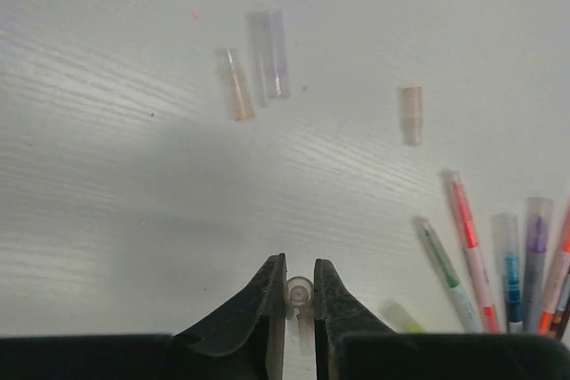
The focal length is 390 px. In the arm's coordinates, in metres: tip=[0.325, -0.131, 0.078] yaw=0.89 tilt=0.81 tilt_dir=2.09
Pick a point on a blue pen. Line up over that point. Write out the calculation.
Blue pen: pixel (506, 230)
Spot straight below the gripper: (264, 237)
Error right in the image ~ 0.170 m
Error up in the image ~ -0.006 m
Image right, in the arm's axes = (cos(yaw), sin(yaw)) = (cos(0.89), sin(0.89)) = (0.629, 0.777)
Image up, in the arm's axes = (-sin(yaw), cos(yaw)) = (-0.777, 0.629)
Move = error right * image right + error up * image up = 0.170 * (0.629, 0.777) + (-0.006) * (-0.777, 0.629) = (0.112, 0.128) m
New position = tip + move = (0.325, -0.131) + (0.112, 0.128) = (0.437, -0.003) m
Length of the move = sqrt(0.112**2 + 0.128**2) = 0.170 m
Lined up already (within 0.02 m)? 0.170 >= 0.02, so no
